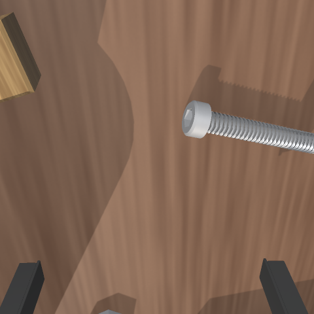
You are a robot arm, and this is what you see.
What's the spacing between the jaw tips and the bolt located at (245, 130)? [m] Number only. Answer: 0.061
